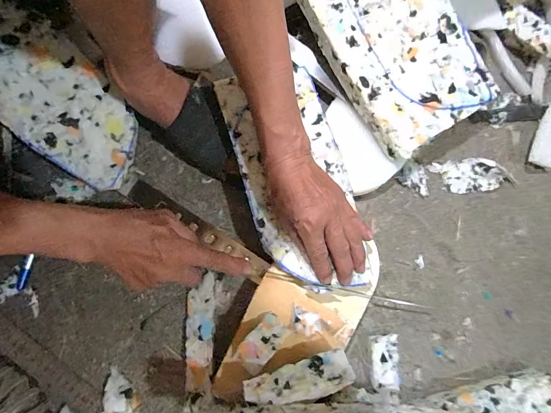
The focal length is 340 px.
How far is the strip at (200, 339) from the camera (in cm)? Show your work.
Endpoints: (208, 271), (201, 392)
Physical size ≈ 14.6 cm
Apparent size = √((208 - 201)² + (392 - 271)²) = 121 px
Distance = focal length × physical size / apparent size = 340 × 14.6 / 121 = 41.0 cm
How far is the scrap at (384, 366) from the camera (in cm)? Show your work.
Endpoints: (382, 334), (385, 390)
Physical size ≈ 6.7 cm
Apparent size = √((385 - 382)² + (390 - 334)²) = 56 px
Distance = focal length × physical size / apparent size = 340 × 6.7 / 56 = 40.7 cm
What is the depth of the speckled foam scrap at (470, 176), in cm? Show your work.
Endpoints: (425, 167), (514, 182)
Physical size ≈ 12.5 cm
Apparent size = √((514 - 425)² + (182 - 167)²) = 90 px
Distance = focal length × physical size / apparent size = 340 × 12.5 / 90 = 47.2 cm
